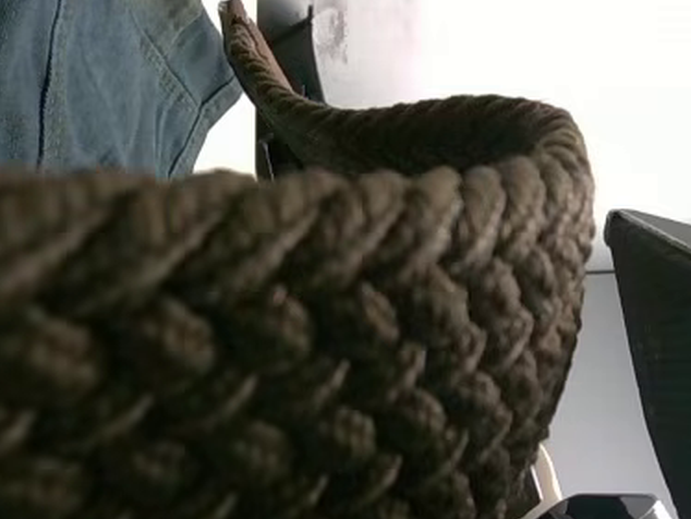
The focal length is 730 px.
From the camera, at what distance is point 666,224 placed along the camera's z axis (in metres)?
0.08

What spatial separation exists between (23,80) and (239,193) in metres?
0.23

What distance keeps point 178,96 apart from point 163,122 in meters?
0.02

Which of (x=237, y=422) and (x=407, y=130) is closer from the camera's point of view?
(x=237, y=422)

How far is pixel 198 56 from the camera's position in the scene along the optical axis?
0.42m

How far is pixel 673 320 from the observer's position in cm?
7.4

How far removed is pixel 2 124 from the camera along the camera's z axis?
0.757 feet

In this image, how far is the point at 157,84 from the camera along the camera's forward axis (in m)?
0.38

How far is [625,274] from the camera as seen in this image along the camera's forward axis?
0.277ft

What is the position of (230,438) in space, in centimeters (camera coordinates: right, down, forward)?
(-0.7, 1.1, 4.5)

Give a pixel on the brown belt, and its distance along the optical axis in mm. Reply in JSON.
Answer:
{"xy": [202, 314], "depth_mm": 43}

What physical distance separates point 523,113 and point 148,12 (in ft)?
1.03

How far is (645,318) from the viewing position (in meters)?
0.08

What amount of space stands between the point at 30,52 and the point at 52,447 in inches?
9.26

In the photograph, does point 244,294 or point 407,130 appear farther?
point 407,130

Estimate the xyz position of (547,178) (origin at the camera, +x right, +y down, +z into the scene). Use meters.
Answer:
(0.017, -0.007, 0.061)

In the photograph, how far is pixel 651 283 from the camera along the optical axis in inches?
3.09

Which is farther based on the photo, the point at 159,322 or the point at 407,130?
the point at 407,130
